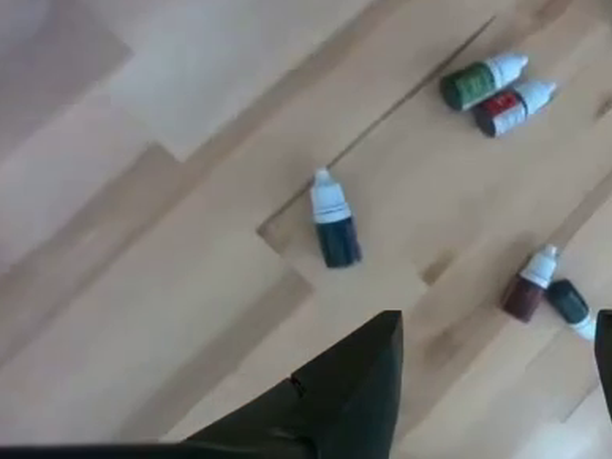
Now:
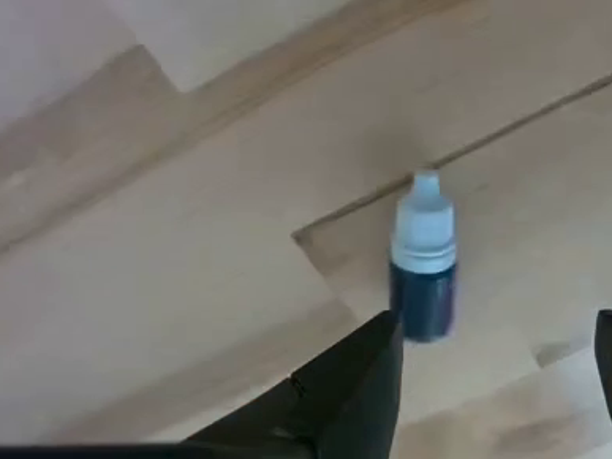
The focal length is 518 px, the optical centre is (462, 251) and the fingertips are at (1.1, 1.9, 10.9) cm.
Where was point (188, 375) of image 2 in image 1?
[206, 352]
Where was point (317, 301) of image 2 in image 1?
[278, 274]
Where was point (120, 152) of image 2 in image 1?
[148, 204]
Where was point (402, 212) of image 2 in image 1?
[313, 193]
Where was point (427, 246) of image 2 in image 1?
[329, 204]
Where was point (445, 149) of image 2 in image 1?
[329, 157]
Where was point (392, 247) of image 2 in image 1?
[315, 217]
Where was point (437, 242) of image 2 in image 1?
[335, 201]
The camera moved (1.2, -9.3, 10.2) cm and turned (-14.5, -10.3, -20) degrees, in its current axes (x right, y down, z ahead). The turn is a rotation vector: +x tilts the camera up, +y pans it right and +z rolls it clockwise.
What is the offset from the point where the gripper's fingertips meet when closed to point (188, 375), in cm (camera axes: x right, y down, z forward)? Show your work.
Same point in image 1: (206, 352)
Lens distortion: small
With the camera's turn undone = (206, 352) rotated by (14.5, 10.3, 20) degrees = (316, 148)
Parallax in y = 148 - 375 = -227 px
Pixels from centre = 148 - 251 = -103 px
Depth = (focal length × move down - pixels from centre × move ahead) / parallax = (518 × (-9.3) - (-103) × 10.2) / (-227) = (-4817.4 - (-1050.6)) / (-227) = -3766.8 / (-227) = 16.6 cm
Right of the camera = (x - centre x) × depth / focal length = (188 - 462) × 16.6 / 518 = -8.8 cm
Down from the camera = (y - centre y) × depth / focal length = (375 - 251) × 16.6 / 518 = 4.0 cm
From the fingertips = (right, down, depth) - fingertips = (-8.8, 4.0, 16.6) - (1.1, 1.9, 10.9) = (-9.9, 2.1, 5.7) cm
Would closing now pinch that exact spot? no
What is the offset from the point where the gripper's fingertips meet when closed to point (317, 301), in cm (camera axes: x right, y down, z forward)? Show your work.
Same point in image 1: (278, 274)
Lens distortion: small
With the camera's turn undone = (278, 274) rotated by (14.5, 10.3, 20) degrees = (398, 97)
Parallax in y = 97 - 301 = -204 px
Pixels from centre = 97 - 251 = -154 px
Depth = (focal length × move down - pixels from centre × move ahead) / parallax = (518 × (-9.3) - (-154) × 10.2) / (-204) = (-4817.4 - (-1570.8)) / (-204) = -3246.6 / (-204) = 15.9 cm
Right of the camera = (x - centre x) × depth / focal length = (317 - 462) × 15.9 / 518 = -4.5 cm
Down from the camera = (y - centre y) × depth / focal length = (301 - 251) × 15.9 / 518 = 1.5 cm
From the fingertips = (right, down, depth) - fingertips = (-4.5, 1.5, 15.9) - (1.1, 1.9, 10.9) = (-5.6, -0.4, 5.0) cm
Would closing now pinch that exact spot? no
